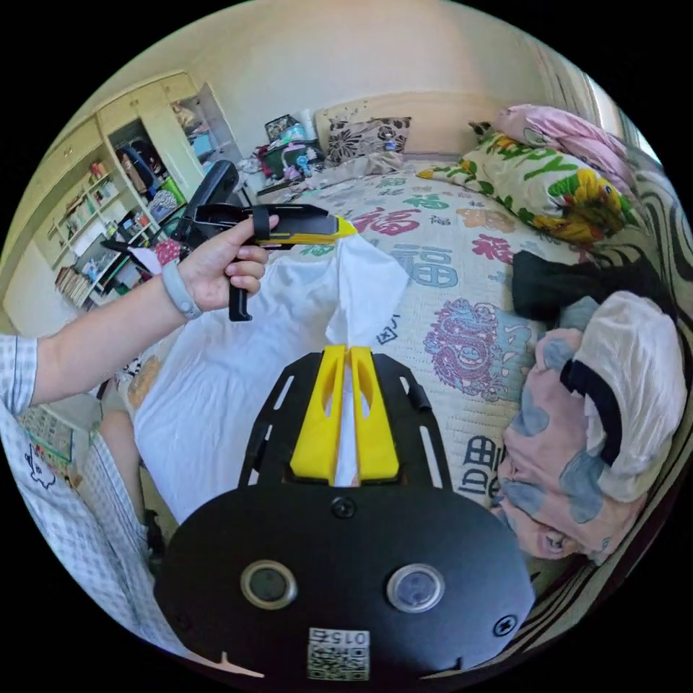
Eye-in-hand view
the spot at x=227, y=398 z-depth (mm): 271
the white t-shirt at pixel x=216, y=360 depth (from camera) (mm): 323
the bed cover at pixel x=447, y=288 depth (mm): 288
the spot at x=278, y=284 depth estimate (mm): 393
the spot at x=218, y=413 z distance from camera (mm): 261
the spot at x=240, y=234/the spot at x=230, y=390 farther from lens: spot at x=230, y=390
deeper object, the spot at x=309, y=315 vs the spot at x=472, y=338: spot at x=309, y=315
